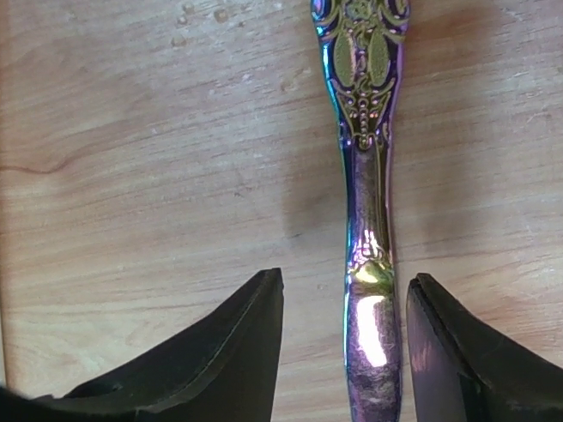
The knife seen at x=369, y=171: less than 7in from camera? yes
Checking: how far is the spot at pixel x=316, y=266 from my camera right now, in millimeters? about 166mm
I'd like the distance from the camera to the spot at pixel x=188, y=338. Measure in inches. about 3.9in
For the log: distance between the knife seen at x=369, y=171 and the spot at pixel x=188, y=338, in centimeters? about 5.9cm
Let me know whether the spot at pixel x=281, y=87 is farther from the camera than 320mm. no
